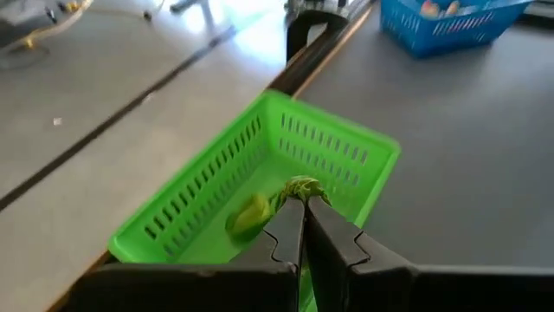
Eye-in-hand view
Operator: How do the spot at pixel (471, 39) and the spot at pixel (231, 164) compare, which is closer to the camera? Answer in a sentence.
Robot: That's the spot at pixel (231, 164).
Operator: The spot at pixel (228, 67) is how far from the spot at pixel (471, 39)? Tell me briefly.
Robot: Just about 1720 millimetres.
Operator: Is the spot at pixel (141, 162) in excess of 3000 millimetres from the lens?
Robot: No.
